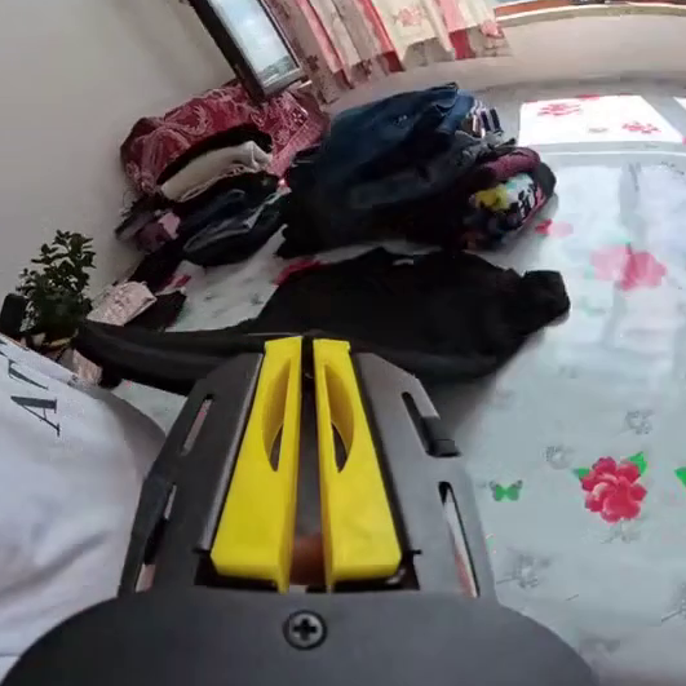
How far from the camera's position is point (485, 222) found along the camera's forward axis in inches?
31.92

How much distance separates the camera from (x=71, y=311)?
1.299 meters

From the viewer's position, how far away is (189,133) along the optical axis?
1769 mm

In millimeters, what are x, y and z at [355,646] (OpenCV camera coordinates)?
(4, 45, 43)

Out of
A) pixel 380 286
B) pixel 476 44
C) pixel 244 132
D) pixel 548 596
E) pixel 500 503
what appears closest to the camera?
pixel 548 596

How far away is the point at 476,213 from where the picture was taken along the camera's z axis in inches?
31.99

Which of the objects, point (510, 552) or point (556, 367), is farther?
point (556, 367)

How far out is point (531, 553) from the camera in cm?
39.0

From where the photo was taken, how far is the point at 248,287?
1.237 m

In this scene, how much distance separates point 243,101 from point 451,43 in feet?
4.395

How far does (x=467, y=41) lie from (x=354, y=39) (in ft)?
2.264

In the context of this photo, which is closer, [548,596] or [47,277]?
[548,596]

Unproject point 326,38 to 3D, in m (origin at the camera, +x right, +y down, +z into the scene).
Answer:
(-0.030, -1.942, 1.849)

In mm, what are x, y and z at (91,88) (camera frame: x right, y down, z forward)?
(-1543, -1667, 1608)

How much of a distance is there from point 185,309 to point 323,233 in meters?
0.632

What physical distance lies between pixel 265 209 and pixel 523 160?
37.58 inches

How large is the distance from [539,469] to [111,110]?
276.2 centimetres

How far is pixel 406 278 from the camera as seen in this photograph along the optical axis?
87.9 cm

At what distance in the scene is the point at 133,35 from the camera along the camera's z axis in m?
1.700

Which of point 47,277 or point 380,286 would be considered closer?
point 380,286

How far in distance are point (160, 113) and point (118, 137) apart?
0.381m

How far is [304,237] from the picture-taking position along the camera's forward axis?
1185 mm

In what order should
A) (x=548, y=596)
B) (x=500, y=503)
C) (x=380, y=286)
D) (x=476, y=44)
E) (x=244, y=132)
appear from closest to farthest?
(x=548, y=596)
(x=500, y=503)
(x=380, y=286)
(x=244, y=132)
(x=476, y=44)
